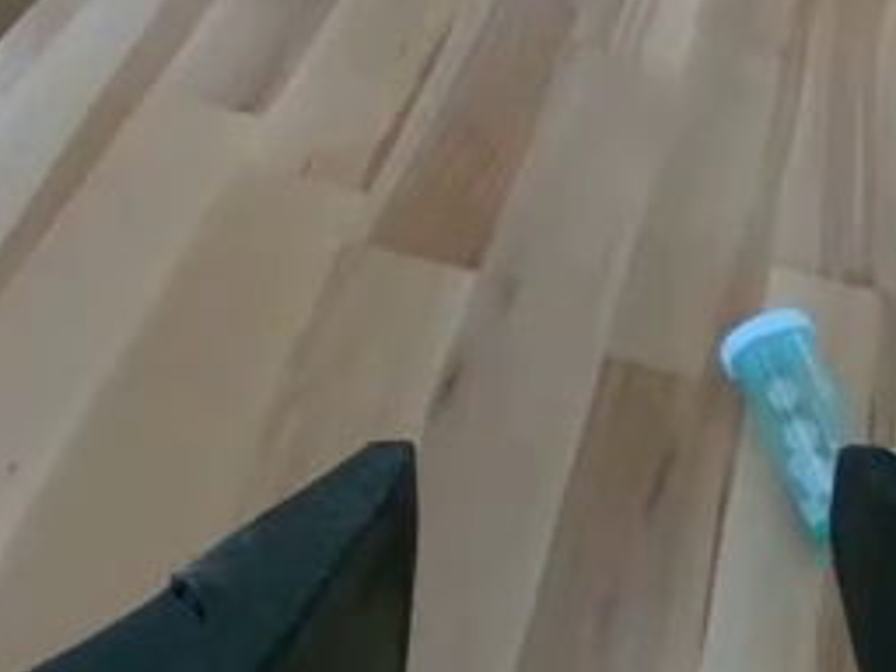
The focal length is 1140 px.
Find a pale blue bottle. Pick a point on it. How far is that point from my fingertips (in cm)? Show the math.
Where the fingertips would meet: at (648, 501), depth ≈ 11.0 cm
Pale blue bottle: at (771, 351), depth ≈ 31.9 cm
Ahead = object depth - fingertip depth = 31.9 - 11.0 = 20.9 cm
Right of the fingertips ≈ 5.4 cm
Down from the fingertips ≈ -0.6 cm
Total distance = √(ahead² + right² + down²) = √(20.9² + 5.4² + (-0.6)²) = 21.6 cm
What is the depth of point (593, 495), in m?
0.31
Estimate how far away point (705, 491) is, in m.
0.31
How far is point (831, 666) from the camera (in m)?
0.28
